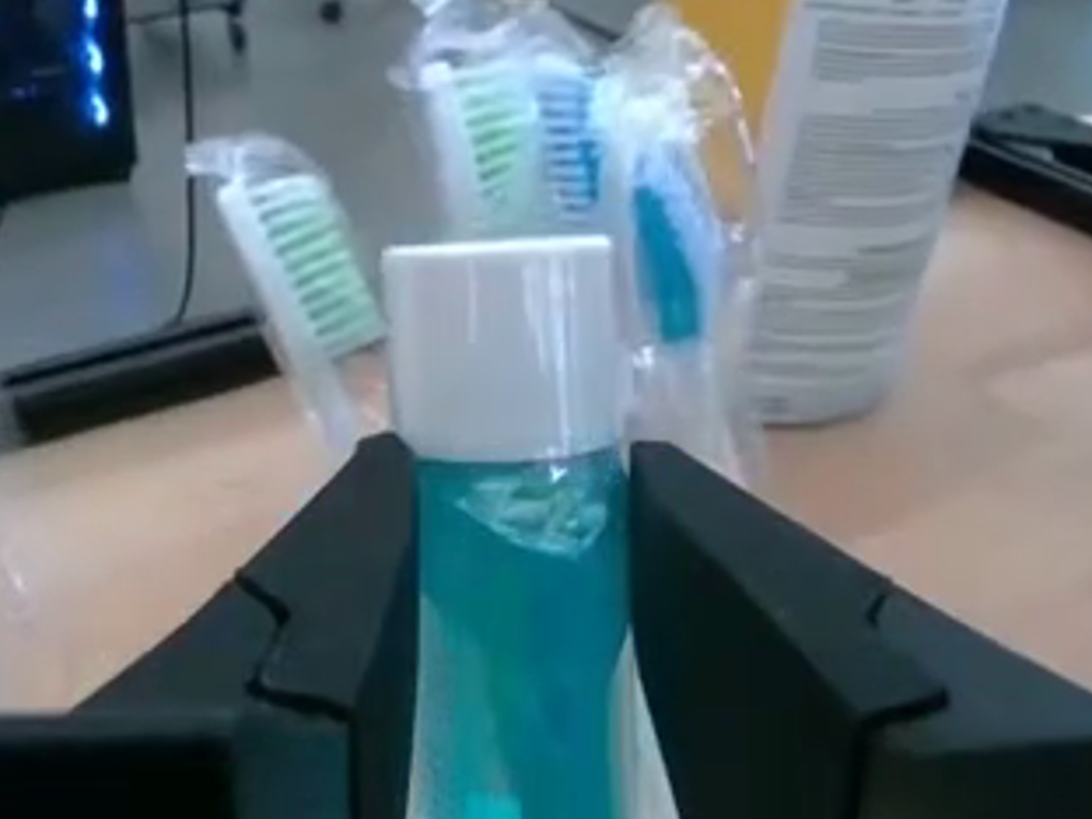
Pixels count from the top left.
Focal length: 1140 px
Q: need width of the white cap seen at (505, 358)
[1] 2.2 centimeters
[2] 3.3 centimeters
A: [1]
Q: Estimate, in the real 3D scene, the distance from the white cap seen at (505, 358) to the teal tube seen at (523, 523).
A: 1.5 centimeters
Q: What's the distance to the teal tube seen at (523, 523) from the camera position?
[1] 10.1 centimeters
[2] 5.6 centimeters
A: [1]
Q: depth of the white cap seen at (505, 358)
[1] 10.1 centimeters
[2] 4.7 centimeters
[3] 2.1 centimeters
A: [1]
